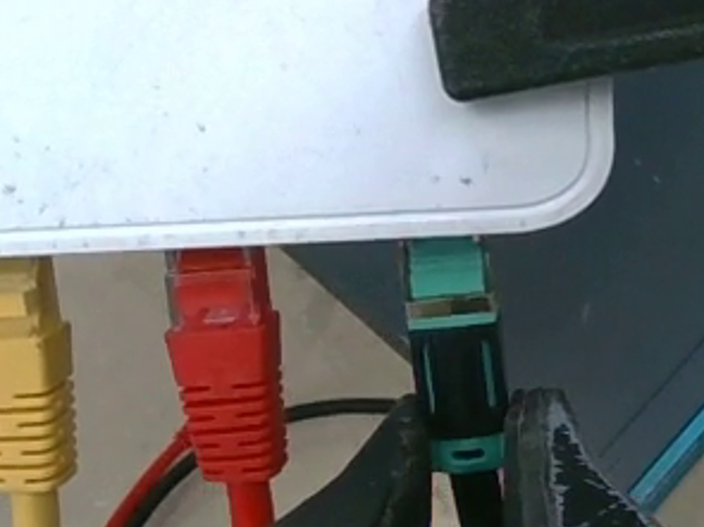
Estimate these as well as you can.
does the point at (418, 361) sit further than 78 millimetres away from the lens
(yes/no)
Yes
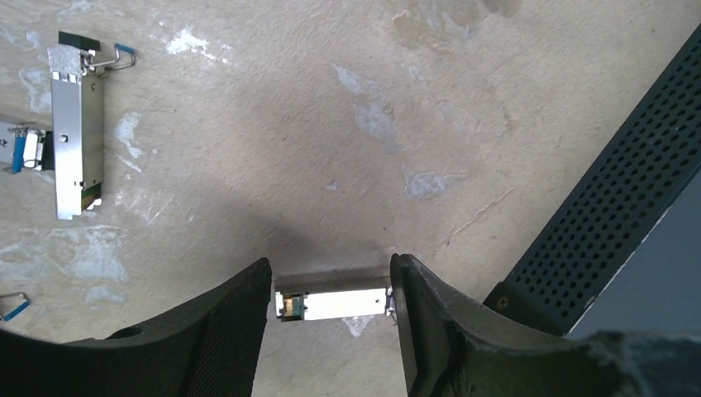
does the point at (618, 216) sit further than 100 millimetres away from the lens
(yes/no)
Yes
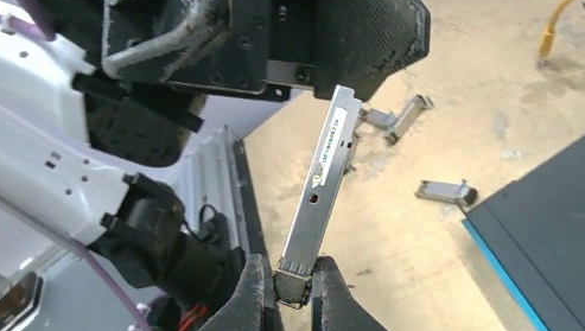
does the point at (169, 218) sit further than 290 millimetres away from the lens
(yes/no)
Yes
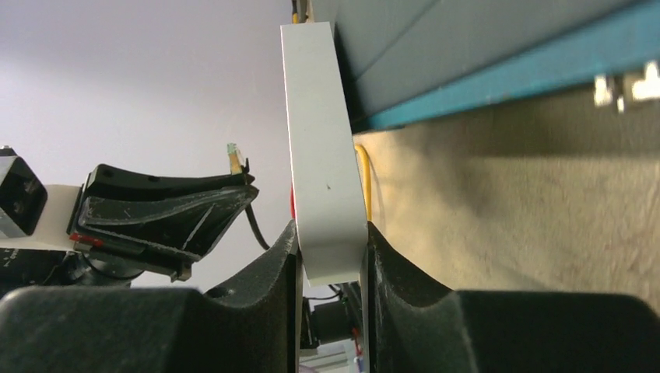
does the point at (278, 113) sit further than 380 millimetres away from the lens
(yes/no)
Yes
